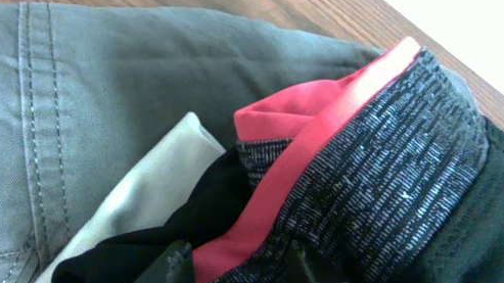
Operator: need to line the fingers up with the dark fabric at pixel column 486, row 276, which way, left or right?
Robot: right
